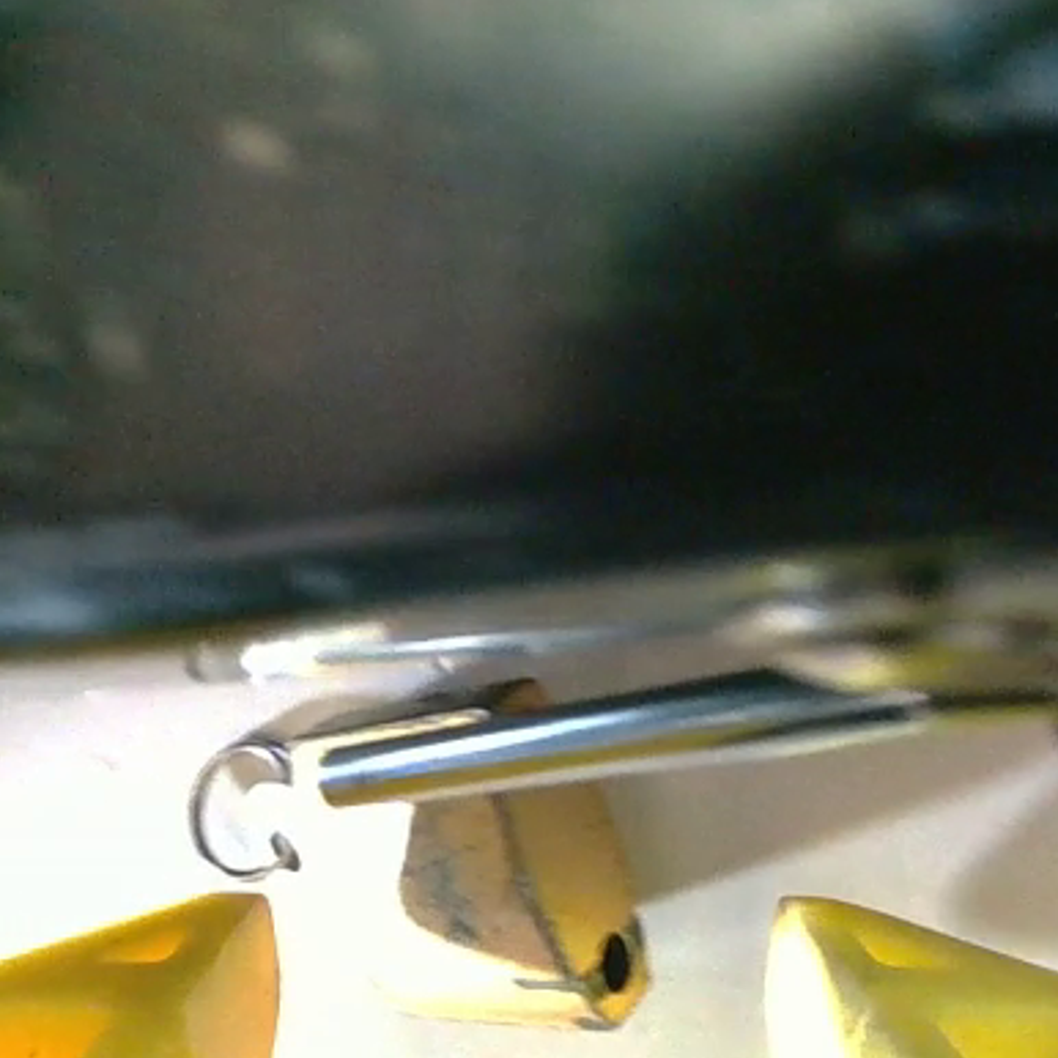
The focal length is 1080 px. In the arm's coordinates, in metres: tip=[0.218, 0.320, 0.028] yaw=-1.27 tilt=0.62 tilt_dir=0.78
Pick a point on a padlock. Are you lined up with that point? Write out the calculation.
Padlock: at (519, 900)
Spot straight below the gripper: (555, 924)
Gap right in the picture: about -0.004 m
Gap up in the picture: about 0.002 m
Picture right, in the arm's axes = (cos(yaw), sin(yaw)) = (cos(-1.27), sin(-1.27)) = (0.296, -0.955)
Picture up, in the arm's axes = (-sin(yaw), cos(yaw)) = (0.955, 0.296)
Move = gap right * picture right + gap up * picture up = -0.004 * (0.296, -0.955) + 0.002 * (0.955, 0.296) = (0.001, 0.004) m
Target = tip + move = (0.218, 0.320) + (0.001, 0.004) = (0.219, 0.324) m
Distance to move = sqrt(0.001^2 + 0.004^2) = 0.004 m
Lined up (within 0.02 m)? 0.004 < 0.02, so yes
